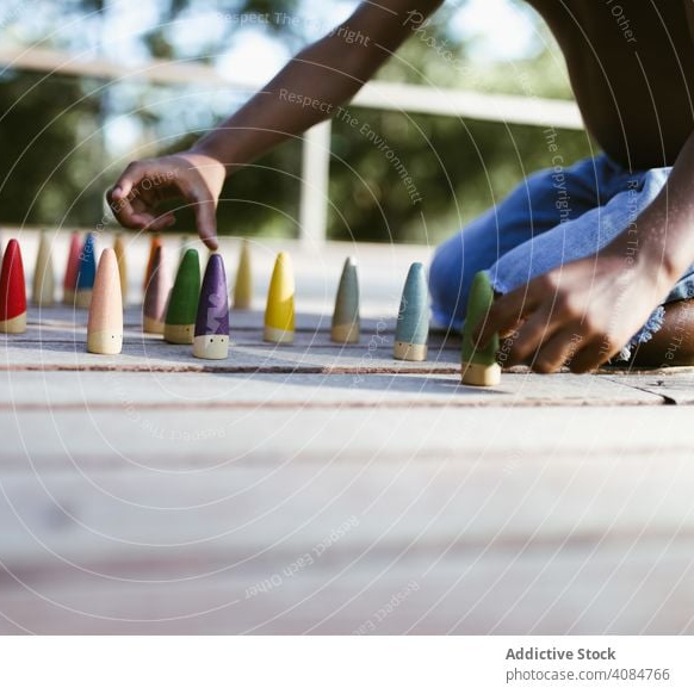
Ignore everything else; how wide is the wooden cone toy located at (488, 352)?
Around 2.2cm, I'd say.
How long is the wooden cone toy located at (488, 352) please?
Maybe 7.0cm.
